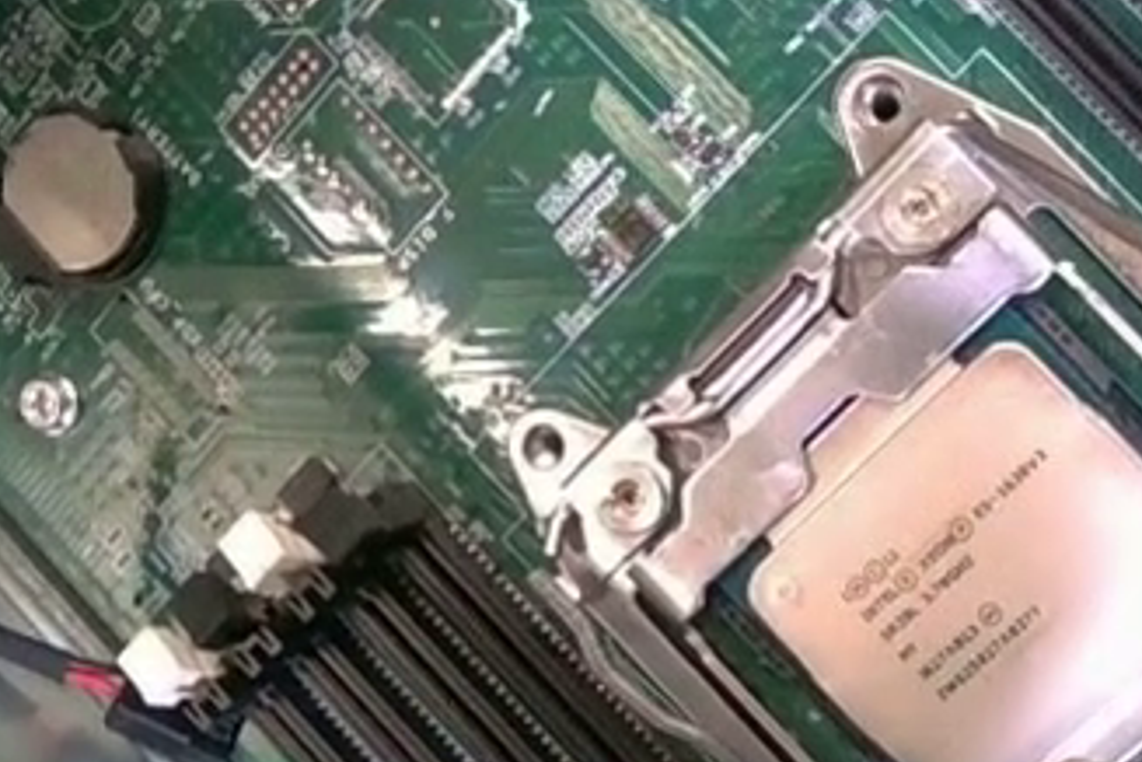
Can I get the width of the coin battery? I'd put it at 0.022 metres.
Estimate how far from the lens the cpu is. 0.150 metres.
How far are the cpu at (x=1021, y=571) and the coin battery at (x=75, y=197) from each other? 0.126 metres
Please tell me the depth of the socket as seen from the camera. The camera is 0.160 metres from the socket.
